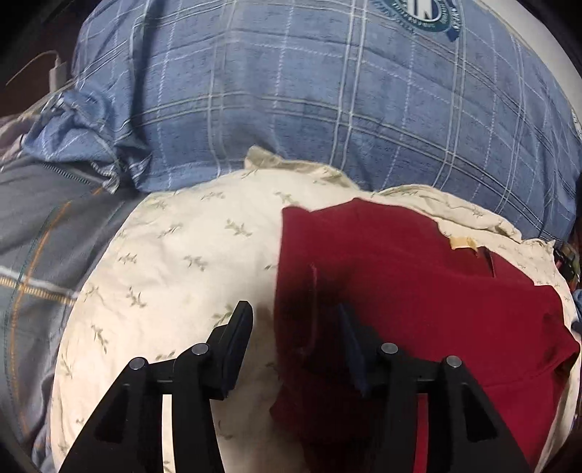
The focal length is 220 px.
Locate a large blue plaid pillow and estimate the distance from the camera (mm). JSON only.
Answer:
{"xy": [327, 102], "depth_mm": 243}

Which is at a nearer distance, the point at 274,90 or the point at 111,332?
the point at 111,332

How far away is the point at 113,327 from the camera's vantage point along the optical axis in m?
0.136

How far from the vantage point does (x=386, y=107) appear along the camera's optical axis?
0.226 m

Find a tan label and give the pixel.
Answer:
(463, 242)

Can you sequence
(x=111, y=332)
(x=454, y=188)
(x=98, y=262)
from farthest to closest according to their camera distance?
1. (x=454, y=188)
2. (x=98, y=262)
3. (x=111, y=332)

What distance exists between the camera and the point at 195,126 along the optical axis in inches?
9.85

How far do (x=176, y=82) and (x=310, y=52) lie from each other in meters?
0.179

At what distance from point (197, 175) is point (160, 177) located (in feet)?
0.175

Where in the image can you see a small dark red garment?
(407,291)

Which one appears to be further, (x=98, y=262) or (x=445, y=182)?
(x=445, y=182)

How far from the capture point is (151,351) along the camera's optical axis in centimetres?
13.0

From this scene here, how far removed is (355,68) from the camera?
211 mm

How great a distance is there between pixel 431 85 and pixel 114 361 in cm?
44.0

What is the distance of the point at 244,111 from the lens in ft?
0.819

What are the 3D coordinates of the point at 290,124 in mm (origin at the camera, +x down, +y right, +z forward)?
(-163, -2, 270)

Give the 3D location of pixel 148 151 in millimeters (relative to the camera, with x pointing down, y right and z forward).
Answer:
(-132, -198, 245)

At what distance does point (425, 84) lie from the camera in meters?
0.193

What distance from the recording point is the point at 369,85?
0.218 metres

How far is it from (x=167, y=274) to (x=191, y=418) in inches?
5.98
